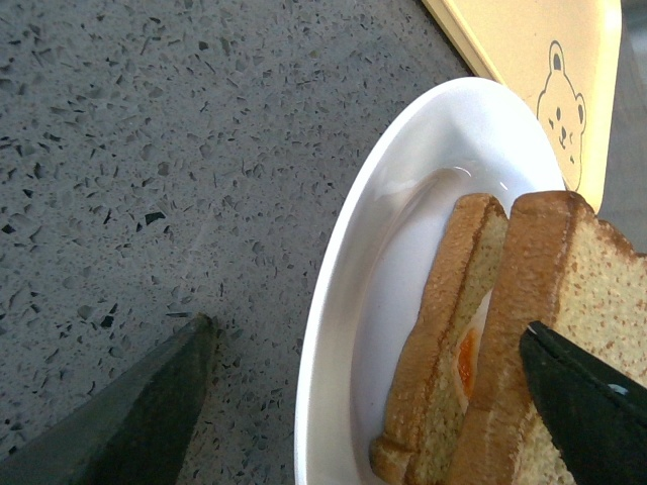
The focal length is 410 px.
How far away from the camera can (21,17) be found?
7.5 cm

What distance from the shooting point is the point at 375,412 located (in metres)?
0.145

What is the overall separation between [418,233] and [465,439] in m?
0.073

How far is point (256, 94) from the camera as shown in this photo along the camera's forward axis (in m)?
0.109

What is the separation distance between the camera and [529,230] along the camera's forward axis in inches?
4.52

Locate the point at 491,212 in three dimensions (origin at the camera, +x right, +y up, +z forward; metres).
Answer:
(0.066, 0.014, 0.158)

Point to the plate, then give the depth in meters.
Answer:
(344, 304), 0.097 meters

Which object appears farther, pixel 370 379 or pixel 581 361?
pixel 370 379

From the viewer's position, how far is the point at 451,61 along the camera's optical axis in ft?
0.597

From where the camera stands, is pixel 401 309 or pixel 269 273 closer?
pixel 269 273

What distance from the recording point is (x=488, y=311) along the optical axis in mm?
119

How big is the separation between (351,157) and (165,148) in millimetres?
64

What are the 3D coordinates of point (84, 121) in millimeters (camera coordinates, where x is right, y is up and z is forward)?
(-49, 26, 81)

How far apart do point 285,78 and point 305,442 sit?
9.6cm

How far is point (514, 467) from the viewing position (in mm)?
102

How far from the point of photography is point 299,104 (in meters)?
0.120

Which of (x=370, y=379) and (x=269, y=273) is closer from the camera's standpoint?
(x=269, y=273)

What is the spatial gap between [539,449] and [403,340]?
0.191ft
